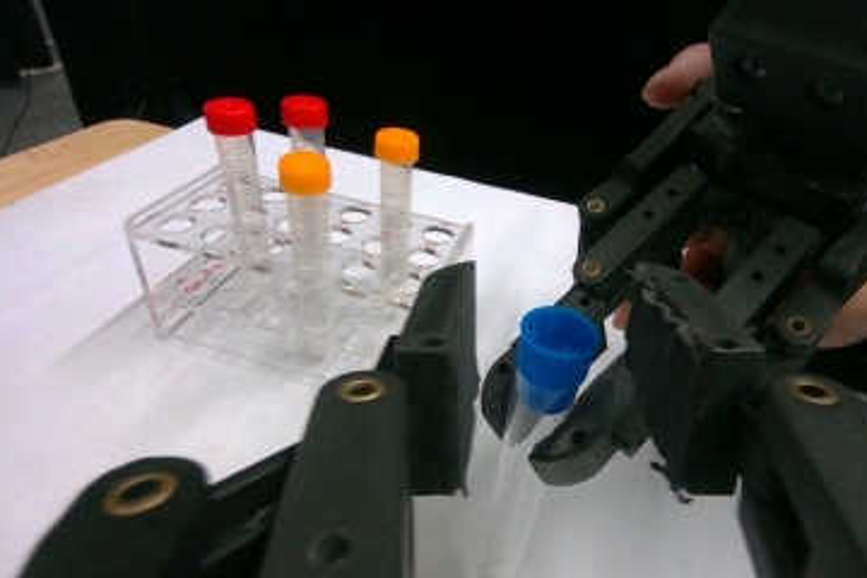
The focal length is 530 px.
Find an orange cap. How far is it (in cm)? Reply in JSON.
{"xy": [304, 169], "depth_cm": 21.6}
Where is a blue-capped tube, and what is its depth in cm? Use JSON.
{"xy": [559, 335], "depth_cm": 11.0}
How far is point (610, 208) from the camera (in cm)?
15.9
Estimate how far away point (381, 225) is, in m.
0.281
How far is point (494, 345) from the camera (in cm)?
32.6
